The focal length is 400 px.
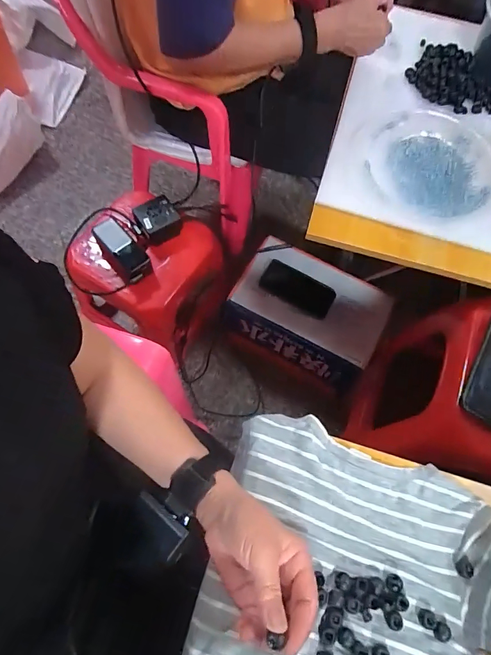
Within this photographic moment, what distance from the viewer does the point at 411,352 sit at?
0.813 m

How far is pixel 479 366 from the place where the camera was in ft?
1.928

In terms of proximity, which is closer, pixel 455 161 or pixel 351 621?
pixel 351 621

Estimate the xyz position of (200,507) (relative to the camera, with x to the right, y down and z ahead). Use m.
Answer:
(-0.043, 0.172, 0.380)

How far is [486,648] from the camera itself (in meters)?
0.366

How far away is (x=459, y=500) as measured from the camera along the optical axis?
0.416 metres

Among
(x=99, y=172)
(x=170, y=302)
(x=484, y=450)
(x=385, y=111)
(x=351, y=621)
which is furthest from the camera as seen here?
(x=99, y=172)

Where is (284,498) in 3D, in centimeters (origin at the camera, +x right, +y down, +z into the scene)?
(4.1, 17.7, 41.1)

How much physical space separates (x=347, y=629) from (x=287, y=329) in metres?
0.562

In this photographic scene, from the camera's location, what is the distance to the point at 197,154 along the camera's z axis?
0.814 meters

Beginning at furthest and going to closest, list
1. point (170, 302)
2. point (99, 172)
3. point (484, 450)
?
point (99, 172) → point (170, 302) → point (484, 450)

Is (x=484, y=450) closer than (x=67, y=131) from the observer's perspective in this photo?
Yes

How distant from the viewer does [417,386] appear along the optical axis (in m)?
0.806

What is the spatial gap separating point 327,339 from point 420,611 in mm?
525

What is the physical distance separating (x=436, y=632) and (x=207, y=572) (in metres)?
0.220

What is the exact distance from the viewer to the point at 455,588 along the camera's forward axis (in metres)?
0.384

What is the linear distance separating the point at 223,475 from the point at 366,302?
609 millimetres

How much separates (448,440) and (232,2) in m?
0.748

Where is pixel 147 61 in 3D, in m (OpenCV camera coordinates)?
(-0.167, -0.454, 0.678)

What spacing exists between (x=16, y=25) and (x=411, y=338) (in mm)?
1490

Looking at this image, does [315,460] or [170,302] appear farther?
[170,302]

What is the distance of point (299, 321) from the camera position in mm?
862

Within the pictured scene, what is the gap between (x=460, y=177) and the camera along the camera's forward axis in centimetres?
63.3
